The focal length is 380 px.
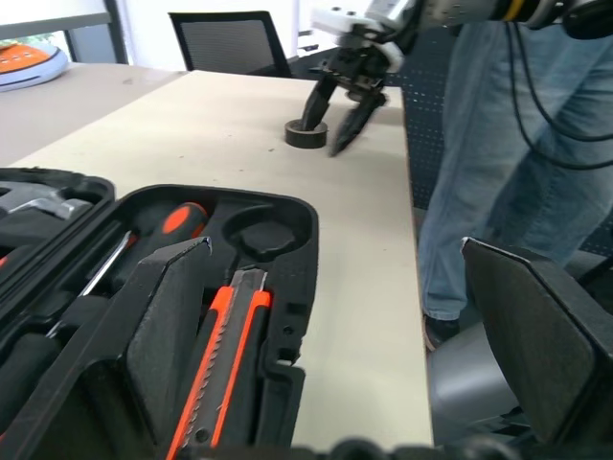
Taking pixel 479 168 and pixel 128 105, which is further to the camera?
pixel 479 168

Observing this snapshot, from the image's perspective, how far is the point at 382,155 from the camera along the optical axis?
39.8cm

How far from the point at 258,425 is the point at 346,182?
0.244 meters

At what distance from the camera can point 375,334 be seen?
7.98 inches

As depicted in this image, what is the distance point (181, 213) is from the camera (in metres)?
0.246

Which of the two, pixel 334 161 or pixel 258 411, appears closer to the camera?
pixel 258 411

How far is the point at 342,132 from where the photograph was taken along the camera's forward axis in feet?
1.296

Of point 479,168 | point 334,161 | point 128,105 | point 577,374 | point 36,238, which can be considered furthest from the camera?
point 479,168

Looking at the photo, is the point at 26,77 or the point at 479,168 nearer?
the point at 26,77

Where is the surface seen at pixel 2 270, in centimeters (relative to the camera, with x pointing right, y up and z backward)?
(-15.3, -1.9, -18.7)

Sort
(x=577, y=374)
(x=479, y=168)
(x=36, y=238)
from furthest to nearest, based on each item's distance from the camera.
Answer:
(x=479, y=168) > (x=36, y=238) > (x=577, y=374)

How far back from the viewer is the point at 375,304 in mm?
222

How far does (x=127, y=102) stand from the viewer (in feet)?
1.685

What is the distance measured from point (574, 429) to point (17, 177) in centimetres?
33.3

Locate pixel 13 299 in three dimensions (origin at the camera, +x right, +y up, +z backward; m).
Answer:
(-0.135, -0.031, -0.172)

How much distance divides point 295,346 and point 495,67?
2.177 feet

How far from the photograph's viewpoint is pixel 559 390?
66 mm

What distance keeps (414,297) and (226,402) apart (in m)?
0.131

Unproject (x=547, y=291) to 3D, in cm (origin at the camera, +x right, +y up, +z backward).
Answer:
(4.6, -1.1, -7.1)

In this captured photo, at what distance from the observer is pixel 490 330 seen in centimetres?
8.8

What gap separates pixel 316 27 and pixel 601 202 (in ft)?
2.531

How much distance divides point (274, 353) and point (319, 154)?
268 millimetres

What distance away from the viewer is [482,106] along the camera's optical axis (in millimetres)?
687
